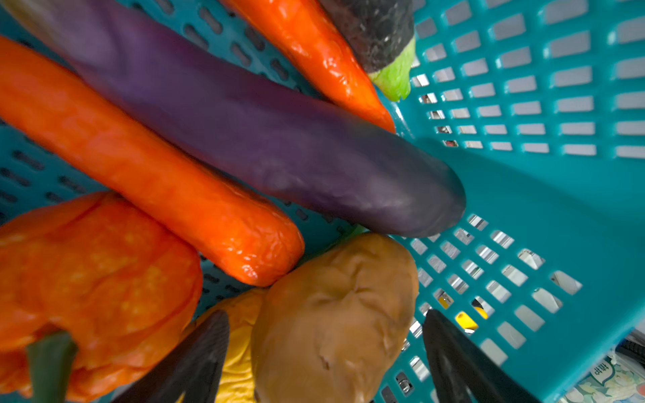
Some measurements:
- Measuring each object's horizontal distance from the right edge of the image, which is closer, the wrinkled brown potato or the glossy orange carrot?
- The wrinkled brown potato
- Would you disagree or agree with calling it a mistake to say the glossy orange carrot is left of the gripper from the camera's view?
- Disagree
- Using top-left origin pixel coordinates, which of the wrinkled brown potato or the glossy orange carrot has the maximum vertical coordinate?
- The wrinkled brown potato
